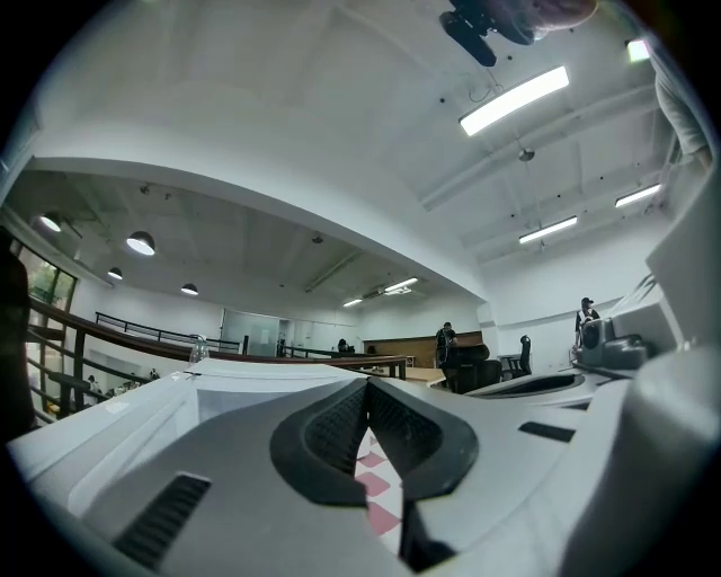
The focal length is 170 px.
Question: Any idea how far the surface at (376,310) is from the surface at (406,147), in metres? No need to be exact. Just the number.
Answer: 5.19

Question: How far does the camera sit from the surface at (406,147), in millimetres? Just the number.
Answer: 1937

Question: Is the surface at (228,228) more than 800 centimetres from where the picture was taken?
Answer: No.

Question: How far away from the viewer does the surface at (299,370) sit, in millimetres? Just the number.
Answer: 448

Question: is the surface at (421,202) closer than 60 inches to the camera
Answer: No.

